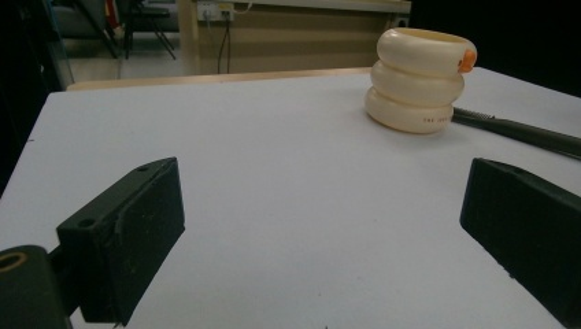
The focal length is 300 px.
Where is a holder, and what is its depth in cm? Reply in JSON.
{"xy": [419, 81], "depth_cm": 29.3}
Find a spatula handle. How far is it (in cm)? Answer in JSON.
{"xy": [521, 130], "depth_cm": 33.4}
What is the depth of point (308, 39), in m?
1.683
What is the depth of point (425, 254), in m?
0.182
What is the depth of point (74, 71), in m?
2.433
